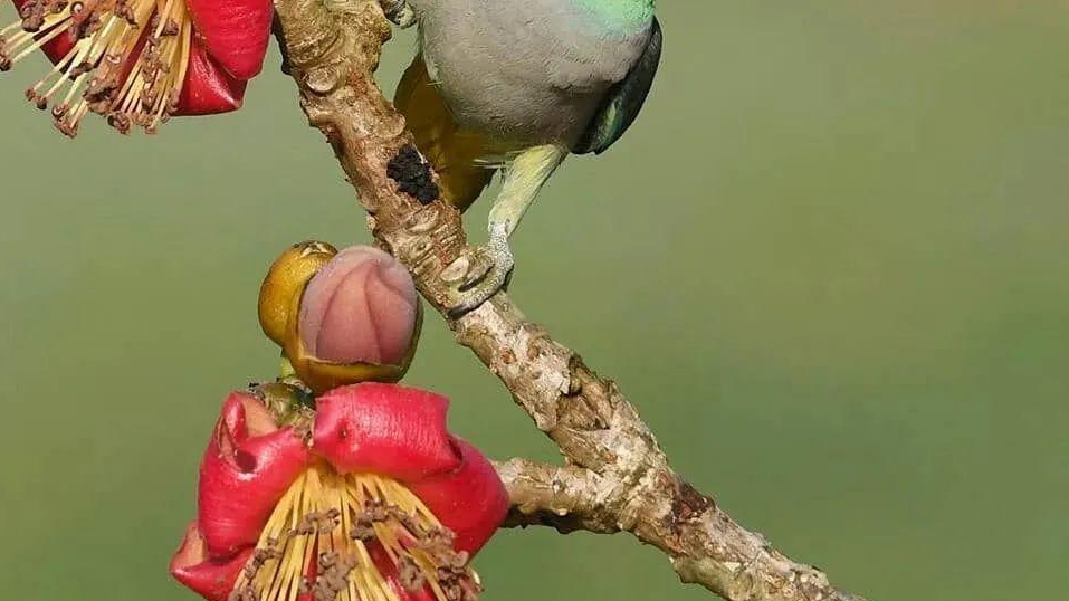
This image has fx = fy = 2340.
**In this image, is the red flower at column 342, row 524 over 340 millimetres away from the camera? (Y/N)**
Y

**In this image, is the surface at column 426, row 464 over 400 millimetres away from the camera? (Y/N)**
Y

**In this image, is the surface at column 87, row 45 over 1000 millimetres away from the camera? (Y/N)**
N

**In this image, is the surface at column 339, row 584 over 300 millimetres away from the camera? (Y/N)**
Y

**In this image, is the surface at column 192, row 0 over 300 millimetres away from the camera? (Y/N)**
Y

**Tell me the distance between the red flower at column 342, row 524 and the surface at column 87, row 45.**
I'd say 5.8 inches.

